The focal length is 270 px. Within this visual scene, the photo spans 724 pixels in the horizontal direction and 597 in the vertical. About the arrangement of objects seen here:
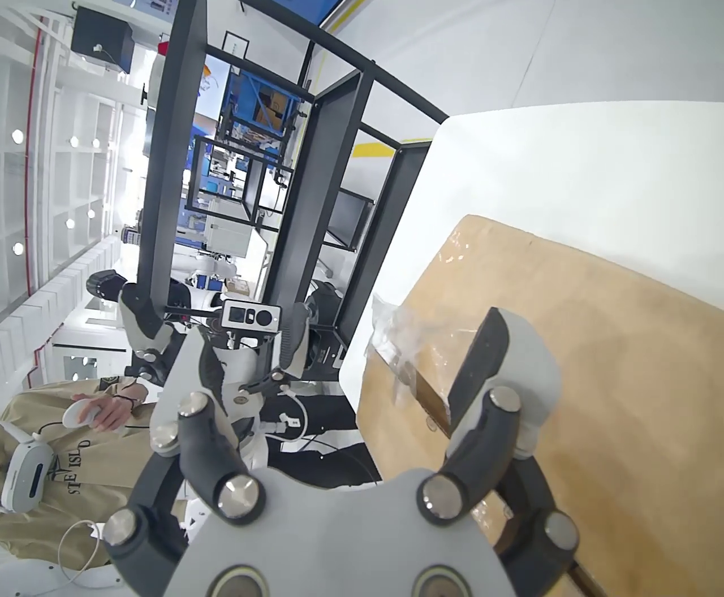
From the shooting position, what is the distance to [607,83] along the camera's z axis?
0.738 m

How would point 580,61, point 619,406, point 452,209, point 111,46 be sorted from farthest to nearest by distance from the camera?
point 111,46 → point 580,61 → point 452,209 → point 619,406

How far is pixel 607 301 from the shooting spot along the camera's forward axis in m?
0.128

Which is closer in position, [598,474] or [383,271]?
[598,474]

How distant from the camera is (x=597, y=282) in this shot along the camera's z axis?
0.133 meters

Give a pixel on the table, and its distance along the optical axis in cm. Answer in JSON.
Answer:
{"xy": [564, 168], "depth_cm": 29.3}

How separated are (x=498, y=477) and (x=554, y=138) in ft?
1.336

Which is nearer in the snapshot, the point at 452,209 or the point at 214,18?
the point at 452,209

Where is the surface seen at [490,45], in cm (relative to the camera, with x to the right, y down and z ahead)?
(66.7, -121.9, 112.9)

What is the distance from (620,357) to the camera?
11.8cm

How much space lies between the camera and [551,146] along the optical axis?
30.8cm

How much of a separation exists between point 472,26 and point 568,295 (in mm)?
1872

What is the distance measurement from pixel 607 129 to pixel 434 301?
0.927 feet

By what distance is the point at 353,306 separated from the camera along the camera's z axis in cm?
115.4

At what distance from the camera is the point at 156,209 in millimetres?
513

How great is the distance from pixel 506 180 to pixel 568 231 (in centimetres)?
11.8

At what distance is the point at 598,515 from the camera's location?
0.365ft

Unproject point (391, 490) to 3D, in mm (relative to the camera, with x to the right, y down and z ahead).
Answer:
(10, 42, 63)
